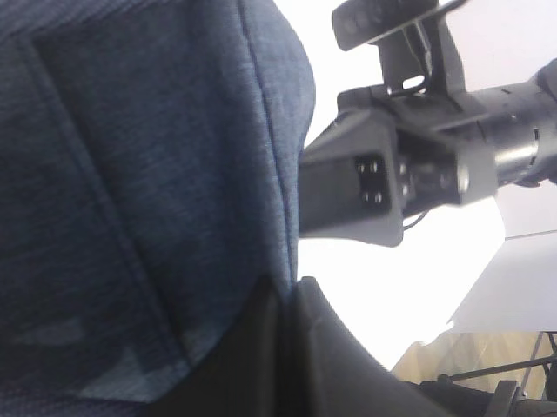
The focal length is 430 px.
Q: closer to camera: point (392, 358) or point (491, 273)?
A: point (392, 358)
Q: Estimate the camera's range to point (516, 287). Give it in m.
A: 1.68
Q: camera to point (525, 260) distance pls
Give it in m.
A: 1.59
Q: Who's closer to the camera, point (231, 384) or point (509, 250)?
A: point (231, 384)
